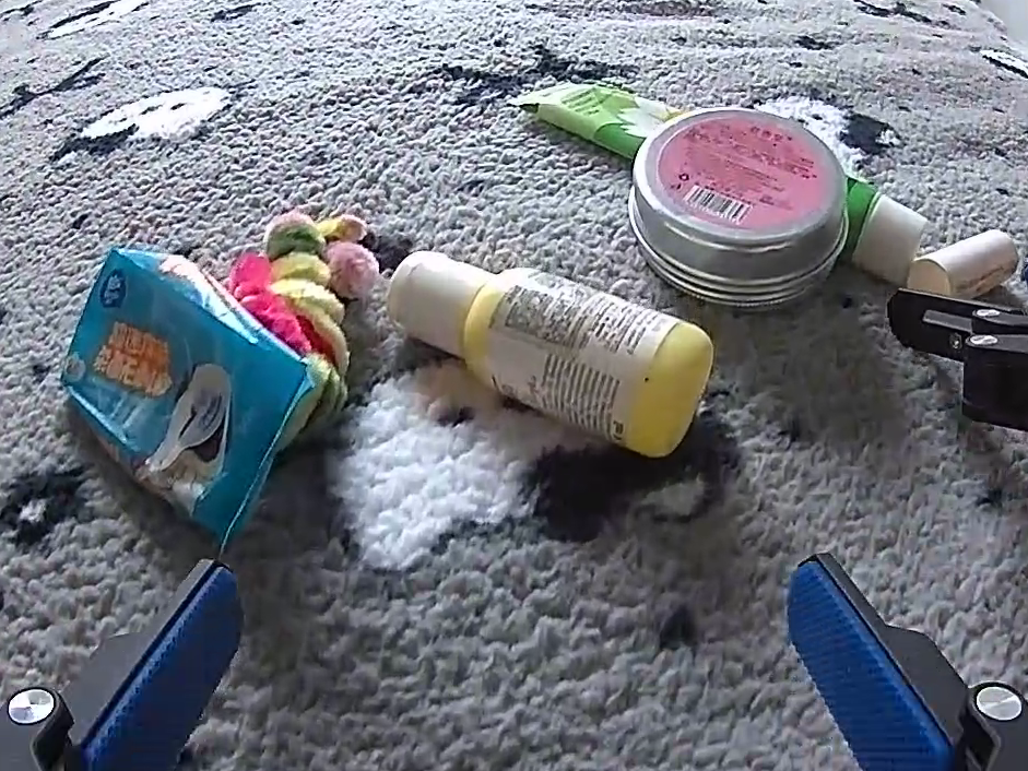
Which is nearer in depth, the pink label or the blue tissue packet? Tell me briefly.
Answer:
It looks like the blue tissue packet is nearer.
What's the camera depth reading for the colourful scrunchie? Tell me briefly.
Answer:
I'd estimate 16 centimeters.
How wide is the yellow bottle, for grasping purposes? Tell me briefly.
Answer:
Probably around 3 centimeters.
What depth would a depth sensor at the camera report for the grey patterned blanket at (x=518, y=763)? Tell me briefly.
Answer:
11 centimeters.
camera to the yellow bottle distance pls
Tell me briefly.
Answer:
Roughly 15 centimeters.
